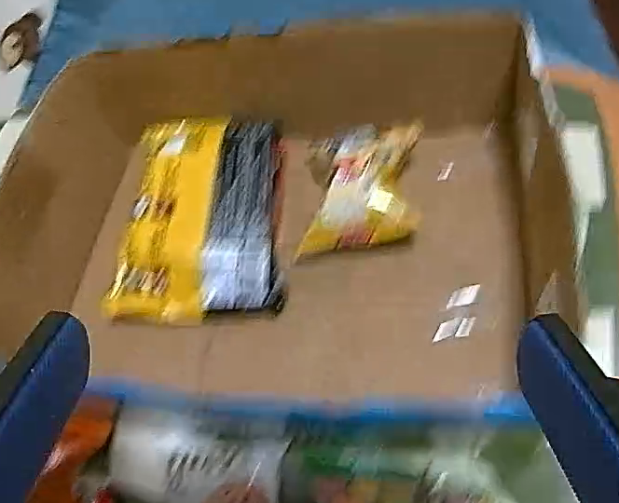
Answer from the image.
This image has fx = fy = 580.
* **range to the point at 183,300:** 35.9 cm
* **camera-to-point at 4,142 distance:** 49.8 cm
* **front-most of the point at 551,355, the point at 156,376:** The point at 551,355
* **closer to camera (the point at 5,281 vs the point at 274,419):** The point at 274,419
